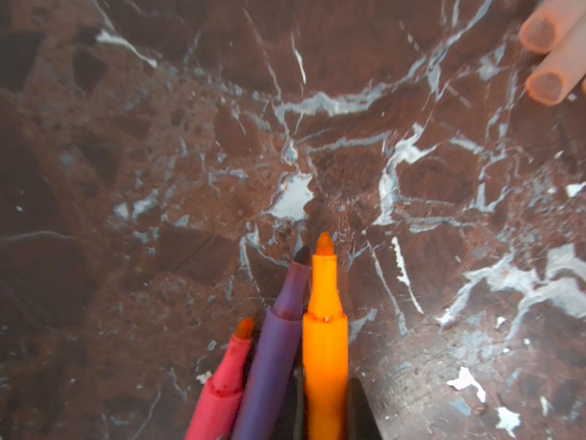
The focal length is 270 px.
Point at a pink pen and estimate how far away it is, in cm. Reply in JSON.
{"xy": [209, 431], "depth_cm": 10.0}
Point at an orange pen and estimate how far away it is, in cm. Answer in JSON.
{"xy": [324, 354], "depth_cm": 8.4}
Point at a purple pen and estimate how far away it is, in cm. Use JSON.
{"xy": [278, 339], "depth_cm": 10.1}
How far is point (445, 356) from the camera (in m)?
0.113
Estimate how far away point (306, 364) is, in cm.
8.7
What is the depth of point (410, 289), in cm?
11.3
